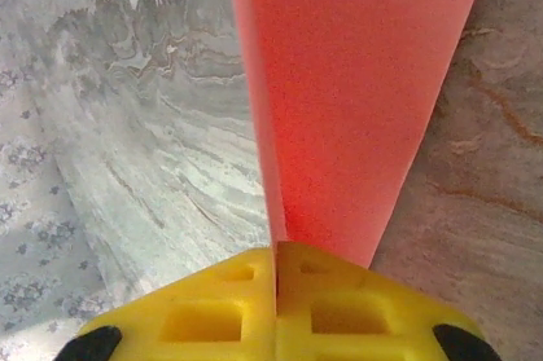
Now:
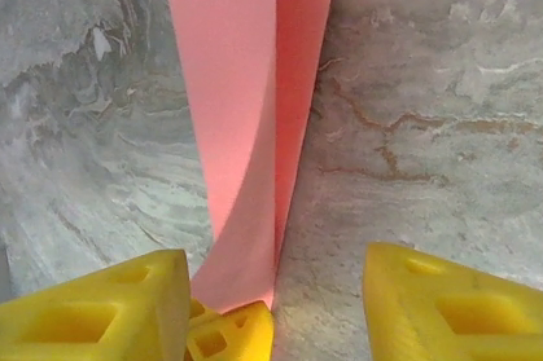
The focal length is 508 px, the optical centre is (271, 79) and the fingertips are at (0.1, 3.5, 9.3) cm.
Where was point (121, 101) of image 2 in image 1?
[161, 60]
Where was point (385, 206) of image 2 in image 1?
out of view
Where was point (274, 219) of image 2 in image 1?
[365, 235]
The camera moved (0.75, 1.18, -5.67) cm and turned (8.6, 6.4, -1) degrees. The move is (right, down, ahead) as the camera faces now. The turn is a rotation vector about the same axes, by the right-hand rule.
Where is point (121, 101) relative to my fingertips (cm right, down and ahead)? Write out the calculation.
In image 1: (161, 60)
Lens distortion: small
With the camera's turn undone = (161, 60) rotated by (-8.6, -6.4, 1) degrees = (99, 135)
Parallax in y = 135 - 101 = 34 px
Pixels from centre = 135 - 79 = 56 px
Depth = (focal length · move down - pixels from centre · move ahead) / parallax = (508 · 1.18 - 56 · (-5.67)) / 34 = (599.44 - (-317.52)) / 34 = 916.96 / 34 = 27.0 cm
Right of the camera = (x - centre x) · depth / focal length = (121 - 271) · 27.0 / 508 = -8.0 cm
Down from the camera = (y - centre y) · depth / focal length = (101 - 79) · 27.0 / 508 = 1.2 cm
From the fingertips = (right, down, depth) - fingertips = (-8.0, 1.2, 27.0) - (0.1, 3.5, 9.3) = (-8.1, -2.3, 17.7) cm
Between the fingers? no
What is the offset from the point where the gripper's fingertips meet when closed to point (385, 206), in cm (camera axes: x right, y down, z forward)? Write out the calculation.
In image 1: out of view, so can't triangulate
Estimated depth ≈ 15.0 cm
Right of the camera = (x - centre x) · depth / focal length = (385 - 271) · 15.0 / 508 = 3.4 cm
Down from the camera = (y - centre y) · depth / focal length = (206 - 79) · 15.0 / 508 = 3.8 cm
From the fingertips = (right, down, depth) - fingertips = (3.4, 3.8, 15.0) - (0.1, 3.5, 9.3) = (3.3, 0.3, 5.7) cm
Between the fingers? no
